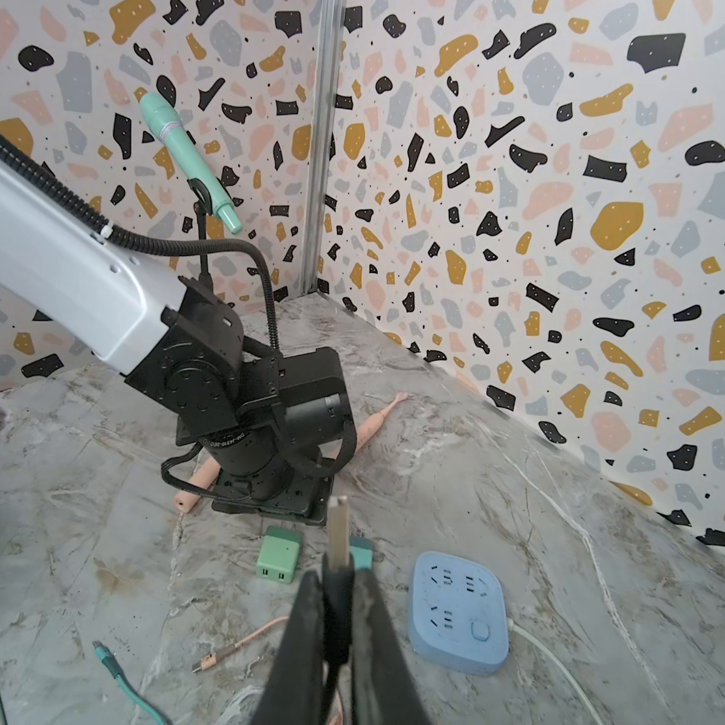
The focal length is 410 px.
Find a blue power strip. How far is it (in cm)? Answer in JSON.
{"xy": [458, 628], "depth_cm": 40.1}
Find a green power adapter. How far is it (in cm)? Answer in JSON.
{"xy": [277, 560], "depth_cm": 43.7}
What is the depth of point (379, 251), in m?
0.861
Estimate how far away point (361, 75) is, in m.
0.762
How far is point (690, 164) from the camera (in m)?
0.492
